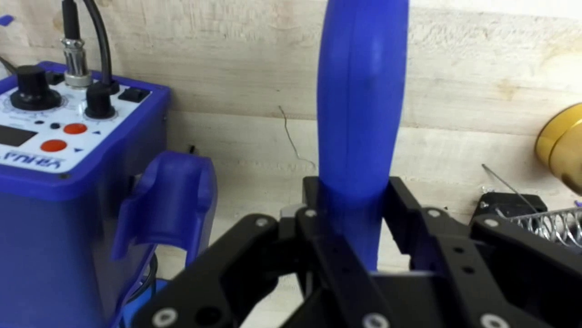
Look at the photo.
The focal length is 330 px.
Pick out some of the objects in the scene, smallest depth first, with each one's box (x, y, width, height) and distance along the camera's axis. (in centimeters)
- blue soldering station: [0, 0, 216, 328]; 17.5 cm
- thin wire: [84, 0, 29, 86]; 23.2 cm
- gold metal container: [535, 103, 47, 92]; 26.5 cm
- metal spring soldering holder: [505, 208, 77, 41]; 29.8 cm
- thin wire: [126, 253, 32, 51]; 37.1 cm

